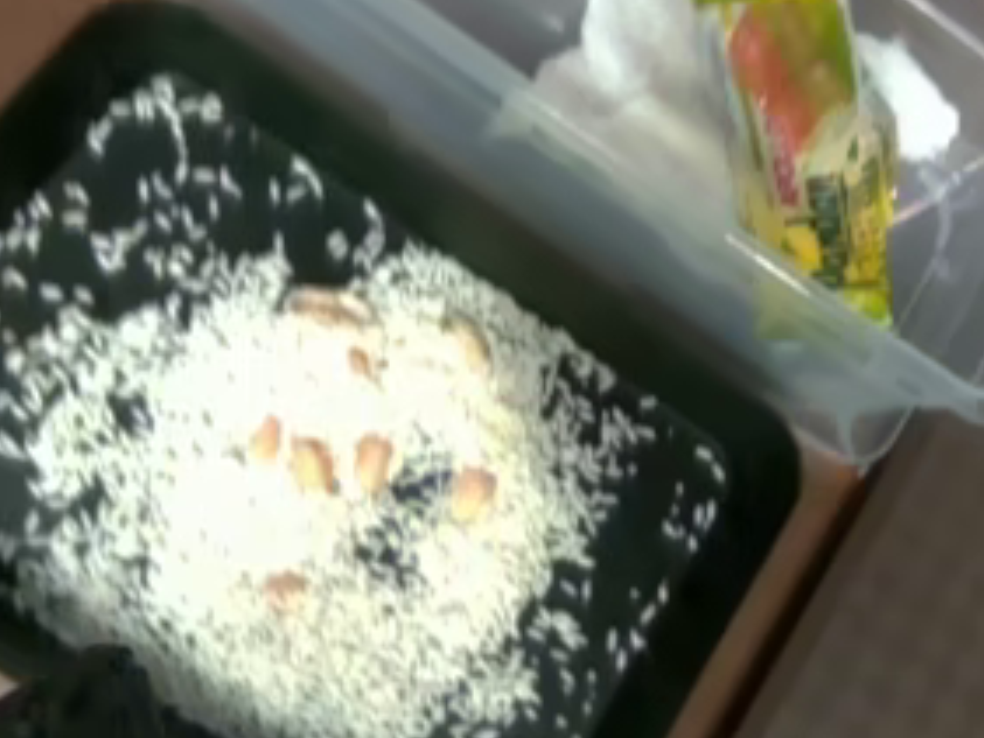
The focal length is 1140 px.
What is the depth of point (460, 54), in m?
0.31
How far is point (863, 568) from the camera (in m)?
0.41
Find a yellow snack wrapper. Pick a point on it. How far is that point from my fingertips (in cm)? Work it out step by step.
Where the fingertips would meet: at (611, 702), depth ≈ 9.5 cm
Yellow snack wrapper: at (810, 145), depth ≈ 40.1 cm
Forward = object depth - fingertip depth = 40.1 - 9.5 = 30.6 cm
Right of the fingertips ≈ 6.7 cm
Down from the fingertips ≈ -8.8 cm
Total distance = √(forward² + right² + down²) = √(30.6² + 6.7² + (-8.8)²) = 32.5 cm
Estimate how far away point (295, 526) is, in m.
0.37
